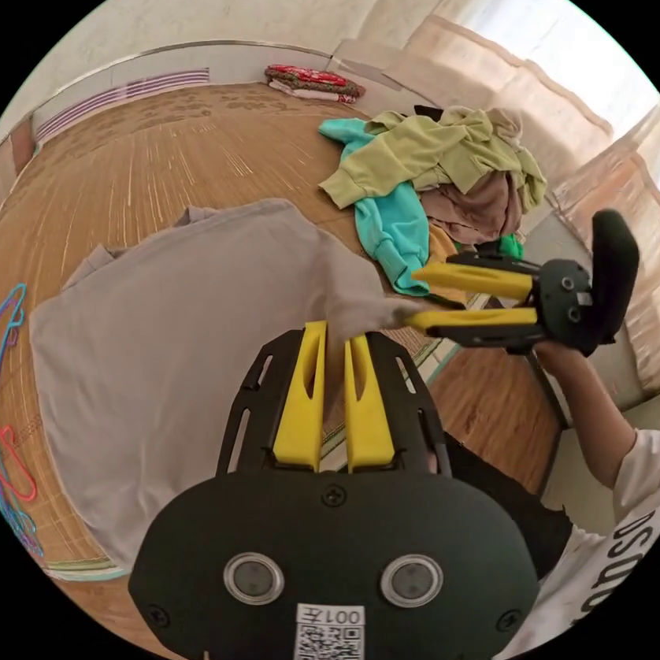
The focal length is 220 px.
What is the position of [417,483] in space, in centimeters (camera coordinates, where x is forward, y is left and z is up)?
(4.7, -2.2, -4.0)

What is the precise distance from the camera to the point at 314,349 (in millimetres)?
106

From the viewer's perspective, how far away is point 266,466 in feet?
0.20

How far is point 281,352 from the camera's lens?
3.91 inches

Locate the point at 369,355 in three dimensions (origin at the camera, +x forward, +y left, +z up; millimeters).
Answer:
(97, -17, -11)

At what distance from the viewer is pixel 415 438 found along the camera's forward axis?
0.213 ft

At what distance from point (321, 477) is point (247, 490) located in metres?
0.02

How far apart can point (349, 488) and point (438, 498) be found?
2.3 cm

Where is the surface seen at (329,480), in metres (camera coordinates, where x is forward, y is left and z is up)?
(0.050, 0.000, -0.039)

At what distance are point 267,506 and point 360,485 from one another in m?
0.02

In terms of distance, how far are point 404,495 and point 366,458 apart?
1.8 centimetres

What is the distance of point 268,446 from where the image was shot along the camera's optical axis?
6.5 centimetres

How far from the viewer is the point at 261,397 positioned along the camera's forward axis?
0.08 metres

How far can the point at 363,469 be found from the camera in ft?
0.20

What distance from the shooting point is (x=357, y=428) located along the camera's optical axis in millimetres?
70

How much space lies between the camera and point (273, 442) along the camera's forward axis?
0.07 metres

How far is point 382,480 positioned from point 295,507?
0.076 ft

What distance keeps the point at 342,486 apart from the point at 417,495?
1.9 centimetres
